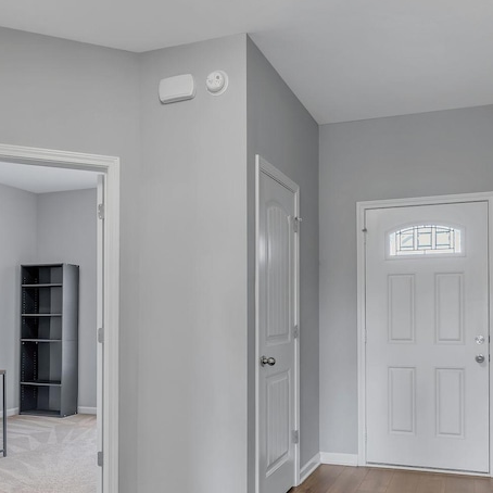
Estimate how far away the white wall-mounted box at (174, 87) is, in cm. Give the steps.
Edge pixels: (157, 89), (195, 89)
Actual span ≈ 20.8 cm
Span in the image = 195 - 157 = 38 px
Focal length ≈ 580 px
Depth = focal length × actual span / span in the image = 580 × 20.8 / 38 = 317.5 cm
